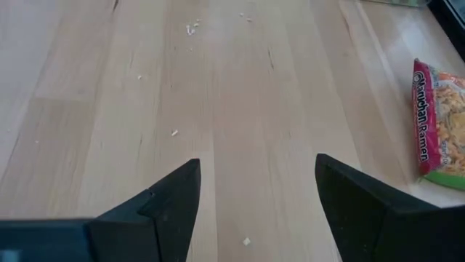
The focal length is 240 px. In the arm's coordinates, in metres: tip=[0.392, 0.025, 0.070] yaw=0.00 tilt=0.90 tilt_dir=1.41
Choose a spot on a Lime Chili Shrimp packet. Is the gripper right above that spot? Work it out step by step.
Lime Chili Shrimp packet: pixel (438, 87)
Where the gripper would land: (225, 207)
Gap right in the picture: about 0.216 m
Gap up in the picture: about 0.122 m
Picture right, in the arm's axes = (cos(yaw), sin(yaw)) = (cos(0.00), sin(0.00)) = (1.000, 0.000)
Picture up, in the arm's axes = (-sin(yaw), cos(yaw)) = (0.000, 1.000)
Move = gap right * picture right + gap up * picture up = 0.216 * (1.000, 0.000) + 0.122 * (0.000, 1.000) = (0.216, 0.122) m
Goal = tip + move = (0.392, 0.025) + (0.216, 0.122) = (0.608, 0.147) m
Length of the move = sqrt(0.216^2 + 0.122^2) = 0.248 m
Lined up (within 0.02 m)? 0.248 >= 0.02, so no
